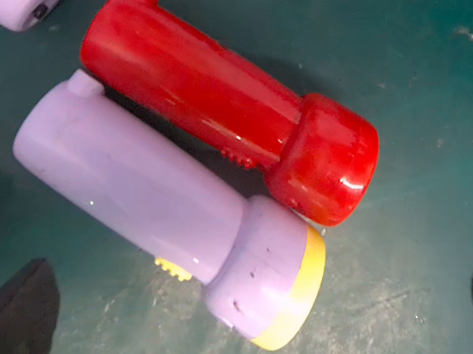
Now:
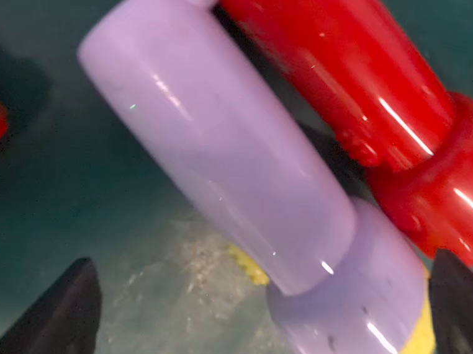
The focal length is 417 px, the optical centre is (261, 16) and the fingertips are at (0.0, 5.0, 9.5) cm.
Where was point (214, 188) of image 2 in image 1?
[125, 222]
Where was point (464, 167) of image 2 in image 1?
[310, 150]
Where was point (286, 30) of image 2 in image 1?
[154, 93]
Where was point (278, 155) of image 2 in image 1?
[168, 183]
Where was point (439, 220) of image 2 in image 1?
[307, 193]
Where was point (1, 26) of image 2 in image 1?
out of view
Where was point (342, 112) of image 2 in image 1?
[215, 137]
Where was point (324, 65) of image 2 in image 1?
[188, 109]
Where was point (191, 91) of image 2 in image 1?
[91, 158]
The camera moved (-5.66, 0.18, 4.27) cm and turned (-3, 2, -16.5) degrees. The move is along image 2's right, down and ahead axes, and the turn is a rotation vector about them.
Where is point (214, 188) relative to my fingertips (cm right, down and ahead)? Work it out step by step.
Match in image 1: (125, 222)
Lens distortion: small
With the camera's turn undone = (125, 222) rotated by (3, -2, 16.5) degrees = (62, 150)
Shift in x = 62 - 214 = -152 px
Pixels from centre = 62 - 261 = -199 px
Depth = (focal length * move right - pixels from centre * move ahead) / shift = (417 * (-5.66) - (-199) * 4.27) / (-152) = (-2360.22 - (-849.73)) / (-152) = -1510.49 / (-152) = 9.9 cm
Right of the camera: about -1.1 cm
Down from the camera: about 3.8 cm
Offset = (right, down, depth) - fingertips = (-1.1, 3.8, 9.9) - (0.0, 5.0, 9.5) = (-1.1, -1.2, 0.4) cm
Between the fingers? maybe
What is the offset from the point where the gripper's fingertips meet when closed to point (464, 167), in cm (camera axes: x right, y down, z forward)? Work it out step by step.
Match in image 1: (310, 150)
Lens distortion: small
With the camera's turn undone = (310, 150) rotated by (3, -2, 16.5) degrees = (259, 132)
Shift in x = 259 - 464 = -205 px
Pixels from centre = 259 - 261 = -2 px
Depth = (focal length * move right - pixels from centre * move ahead) / shift = (417 * (-5.66) - (-2) * 4.27) / (-205) = (-2360.22 - (-8.54)) / (-205) = -2351.68 / (-205) = 11.5 cm
Right of the camera: about 5.6 cm
Down from the camera: about 3.9 cm
Offset = (right, down, depth) - fingertips = (5.6, 3.9, 11.5) - (0.0, 5.0, 9.5) = (5.6, -1.1, 2.0) cm
Between the fingers? no
